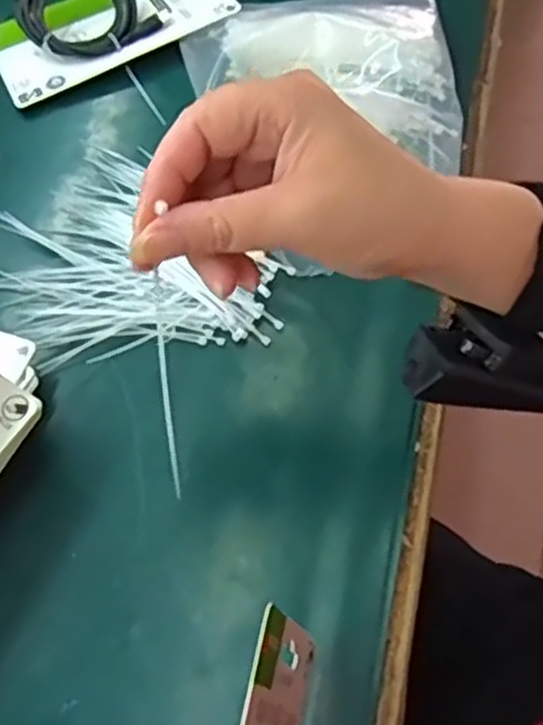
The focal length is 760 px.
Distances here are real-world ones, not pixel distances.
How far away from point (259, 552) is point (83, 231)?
0.743 ft

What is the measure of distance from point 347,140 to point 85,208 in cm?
26.6

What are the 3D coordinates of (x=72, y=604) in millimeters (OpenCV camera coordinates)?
(-100, 120, 382)

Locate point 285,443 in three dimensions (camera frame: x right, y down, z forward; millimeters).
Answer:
(7, 45, 433)

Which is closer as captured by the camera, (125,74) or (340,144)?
(340,144)

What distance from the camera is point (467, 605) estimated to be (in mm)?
546

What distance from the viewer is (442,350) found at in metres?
0.331

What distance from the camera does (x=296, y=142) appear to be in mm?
263

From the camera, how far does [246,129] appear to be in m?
0.264

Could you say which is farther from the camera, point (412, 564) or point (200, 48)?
point (200, 48)

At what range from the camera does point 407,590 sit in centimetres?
39.0

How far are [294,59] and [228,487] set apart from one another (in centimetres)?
29.4

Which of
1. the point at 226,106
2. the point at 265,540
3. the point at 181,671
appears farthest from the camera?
the point at 265,540

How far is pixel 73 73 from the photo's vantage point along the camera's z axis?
1.739ft

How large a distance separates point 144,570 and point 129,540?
18 millimetres

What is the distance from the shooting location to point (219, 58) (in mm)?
522

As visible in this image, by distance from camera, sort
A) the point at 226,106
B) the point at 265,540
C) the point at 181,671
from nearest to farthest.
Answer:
the point at 226,106
the point at 181,671
the point at 265,540

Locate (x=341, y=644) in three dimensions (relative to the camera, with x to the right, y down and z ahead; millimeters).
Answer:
(34, 137, 384)

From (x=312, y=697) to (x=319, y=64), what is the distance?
392mm

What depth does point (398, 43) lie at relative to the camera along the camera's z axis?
506 millimetres

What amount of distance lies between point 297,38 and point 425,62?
0.290 feet

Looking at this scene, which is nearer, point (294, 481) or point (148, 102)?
point (294, 481)

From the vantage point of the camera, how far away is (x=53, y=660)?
374 millimetres
